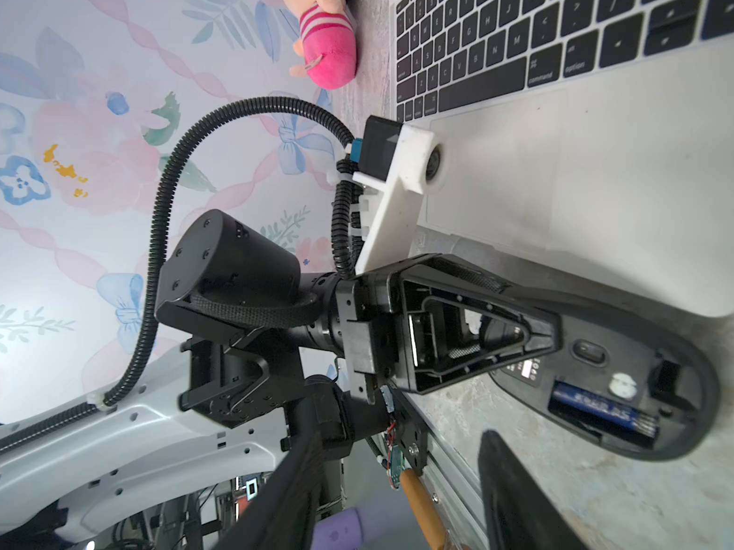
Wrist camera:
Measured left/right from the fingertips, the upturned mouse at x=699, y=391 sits 0.11 meters right.
